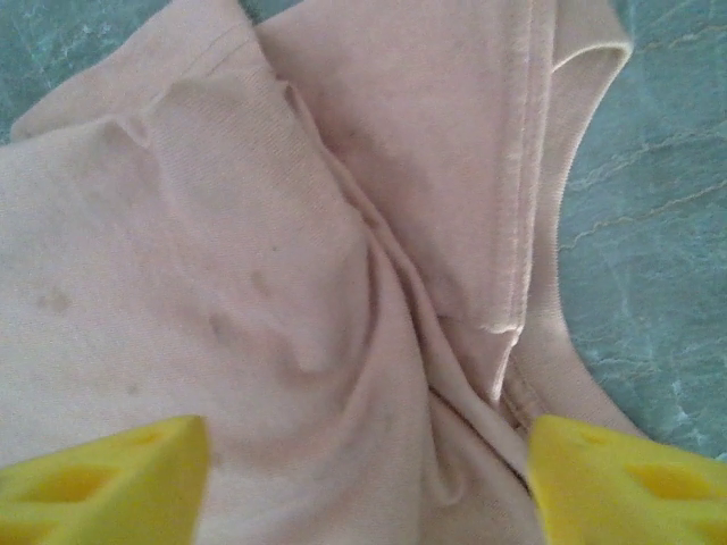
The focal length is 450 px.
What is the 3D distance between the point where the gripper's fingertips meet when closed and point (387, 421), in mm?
35

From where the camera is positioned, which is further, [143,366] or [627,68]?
[143,366]

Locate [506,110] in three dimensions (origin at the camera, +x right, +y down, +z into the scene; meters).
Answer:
(0.037, -0.043, 0.120)

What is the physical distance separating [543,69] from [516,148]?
0.073 feet

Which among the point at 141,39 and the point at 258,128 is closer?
the point at 258,128

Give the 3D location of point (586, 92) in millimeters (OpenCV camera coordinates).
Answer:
(60, -49, 122)

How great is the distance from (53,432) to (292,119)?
0.139 m

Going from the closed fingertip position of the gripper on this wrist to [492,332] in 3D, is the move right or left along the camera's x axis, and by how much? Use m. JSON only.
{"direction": "right", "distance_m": 0.035}

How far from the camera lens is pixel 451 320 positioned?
132 millimetres

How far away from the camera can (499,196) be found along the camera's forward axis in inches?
4.75

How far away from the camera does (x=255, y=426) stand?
5.18 inches

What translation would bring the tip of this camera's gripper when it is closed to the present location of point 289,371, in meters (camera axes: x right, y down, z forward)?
(-0.023, -0.006, 0.034)

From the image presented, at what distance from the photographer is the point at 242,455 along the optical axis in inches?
5.25

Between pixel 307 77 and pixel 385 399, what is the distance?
0.098m

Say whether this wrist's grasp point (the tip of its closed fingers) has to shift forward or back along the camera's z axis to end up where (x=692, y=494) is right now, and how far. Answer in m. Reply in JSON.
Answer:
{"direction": "back", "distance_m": 0.026}

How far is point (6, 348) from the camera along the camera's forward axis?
0.491ft

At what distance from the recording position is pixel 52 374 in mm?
149

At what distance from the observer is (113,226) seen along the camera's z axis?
0.439 feet

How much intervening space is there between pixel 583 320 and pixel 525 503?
0.059 metres

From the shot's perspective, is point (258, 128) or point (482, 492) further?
point (482, 492)

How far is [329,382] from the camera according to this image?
127 millimetres

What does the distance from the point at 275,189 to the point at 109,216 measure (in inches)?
2.26

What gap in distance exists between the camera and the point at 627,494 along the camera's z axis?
6.1cm

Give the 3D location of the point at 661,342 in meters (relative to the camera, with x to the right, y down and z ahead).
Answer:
(0.090, 0.022, 0.134)
